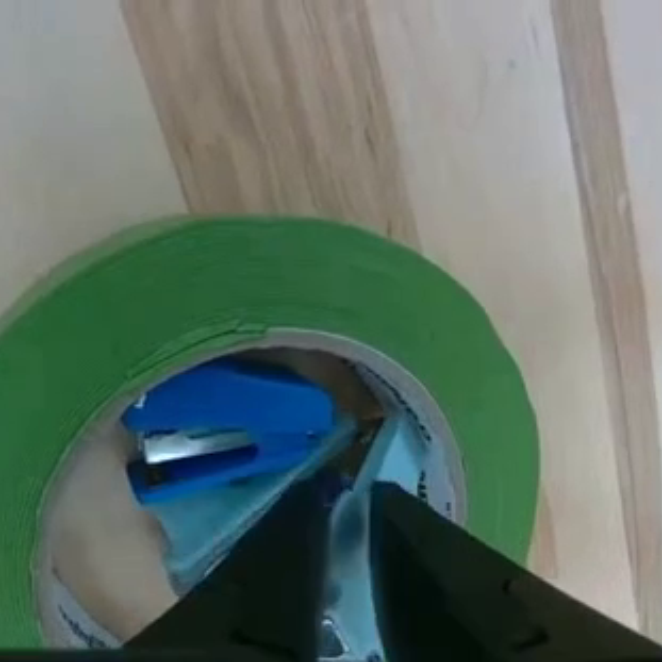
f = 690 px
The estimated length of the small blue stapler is 35 millimetres.
